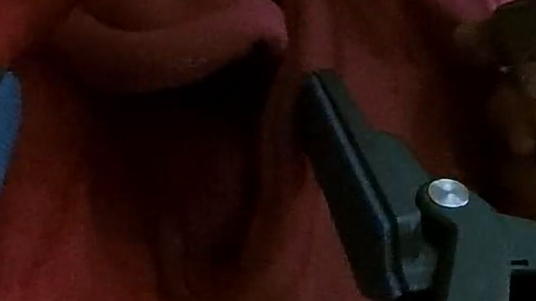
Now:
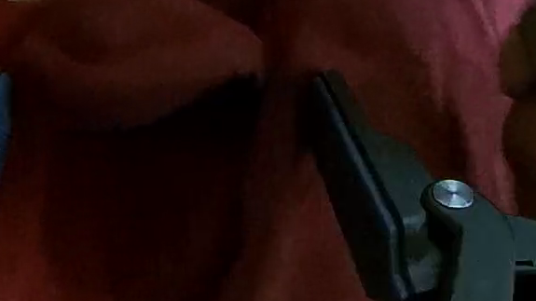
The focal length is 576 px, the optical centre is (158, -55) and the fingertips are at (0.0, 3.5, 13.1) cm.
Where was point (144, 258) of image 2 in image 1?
[177, 211]
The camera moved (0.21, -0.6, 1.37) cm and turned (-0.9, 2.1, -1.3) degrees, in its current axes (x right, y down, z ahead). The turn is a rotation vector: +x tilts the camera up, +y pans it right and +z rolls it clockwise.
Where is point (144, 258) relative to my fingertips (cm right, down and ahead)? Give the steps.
Same point in image 1: (177, 211)
Lens distortion: too large to triangulate
Estimated depth ≈ 11.4 cm
Right of the camera ≈ -0.3 cm
Down from the camera ≈ 6.9 cm
Offset = (right, down, depth) − fingertips = (-0.3, 6.9, 11.4) − (0.0, 3.5, 13.1) = (-0.3, 3.4, -1.7) cm
Between the fingers? no
